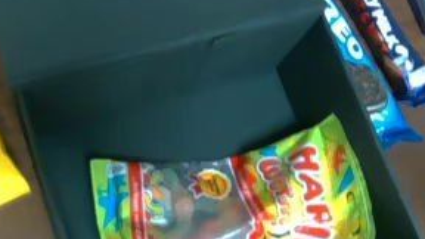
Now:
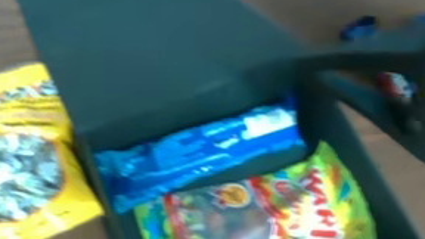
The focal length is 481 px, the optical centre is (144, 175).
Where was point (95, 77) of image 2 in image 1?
[10, 13]
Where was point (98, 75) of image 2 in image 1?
[14, 11]
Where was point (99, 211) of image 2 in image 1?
[25, 189]
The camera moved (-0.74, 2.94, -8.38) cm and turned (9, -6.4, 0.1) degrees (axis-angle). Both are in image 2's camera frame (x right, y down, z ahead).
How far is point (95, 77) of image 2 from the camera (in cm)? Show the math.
In image 1: (10, 13)
Lens distortion: small
With the camera's turn undone = (10, 13) rotated by (-9, 6.4, -0.1) degrees = (70, 97)
Parallax in x = 70 - 95 = -25 px
Pixels from centre = 70 - 144 = -74 px
Depth = (focal length * move right - pixels from centre * move ahead) / parallax = (481 * (-0.74) - (-74) * (-8.38)) / (-25) = (-355.94 - 620.12) / (-25) = -976.06 / (-25) = 39.0 cm
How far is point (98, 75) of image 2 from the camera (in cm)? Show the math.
In image 1: (14, 11)
Lens distortion: small
With the camera's turn undone = (14, 11) rotated by (-9, 6.4, -0.1) degrees = (74, 95)
Parallax in x = 74 - 98 = -24 px
Pixels from centre = 74 - 144 = -70 px
Depth = (focal length * move right - pixels from centre * move ahead) / parallax = (481 * (-0.74) - (-70) * (-8.38)) / (-24) = (-355.94 - 586.6) / (-24) = -942.54 / (-24) = 39.3 cm
